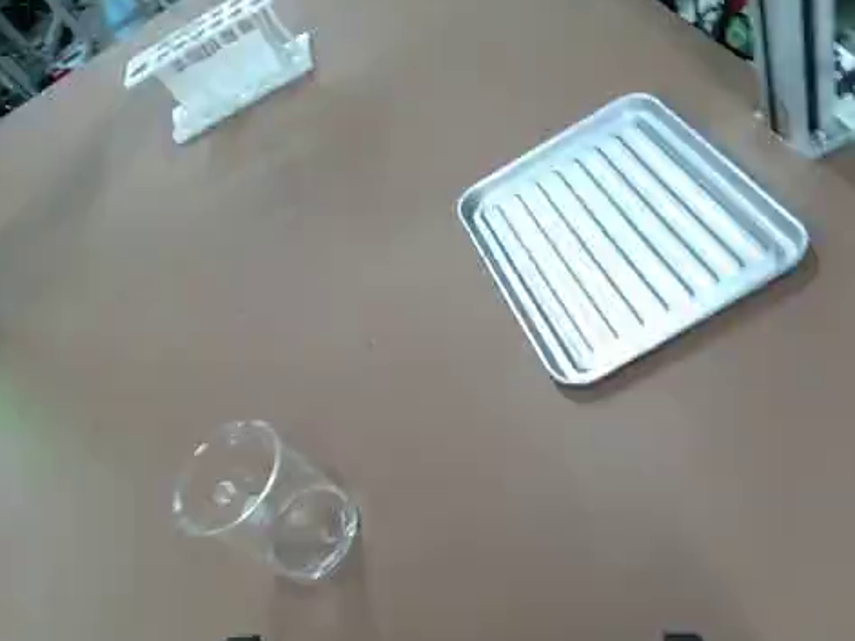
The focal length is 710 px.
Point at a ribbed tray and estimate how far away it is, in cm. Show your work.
Position in the image: (634, 242)
Edges: (504, 301), (736, 165)
Apparent size = √((736 - 504)² + (301 - 165)²) = 269 px
Physical size ≈ 20.3 cm
Distance = focal length × physical size / apparent size = 710 × 20.3 / 269 = 53.6 cm
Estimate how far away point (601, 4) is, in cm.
75.4
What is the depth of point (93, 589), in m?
0.552
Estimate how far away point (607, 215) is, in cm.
56.5
